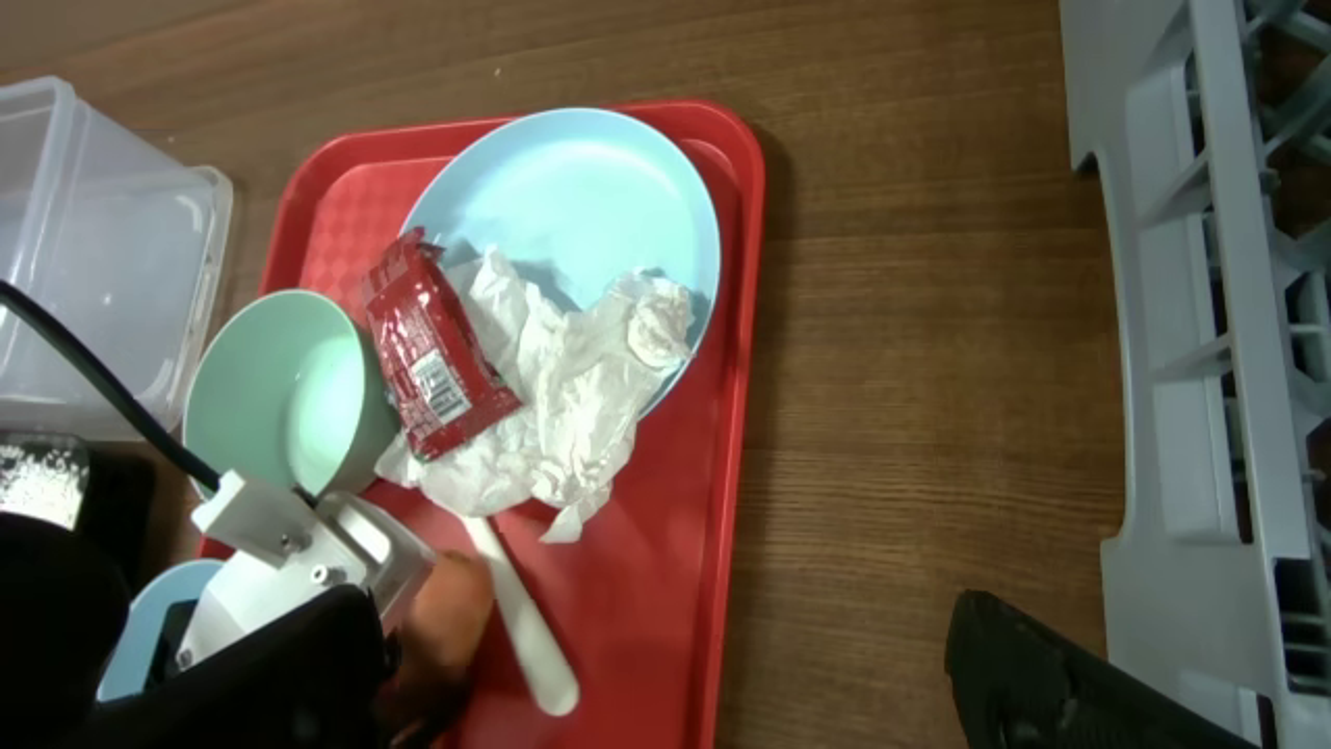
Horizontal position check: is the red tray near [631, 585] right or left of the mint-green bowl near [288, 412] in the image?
right

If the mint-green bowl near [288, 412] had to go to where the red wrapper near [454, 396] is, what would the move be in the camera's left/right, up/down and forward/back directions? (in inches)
4.7 in right / 0.5 in up / 3.0 in back

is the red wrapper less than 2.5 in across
yep

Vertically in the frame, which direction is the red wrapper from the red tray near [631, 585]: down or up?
up

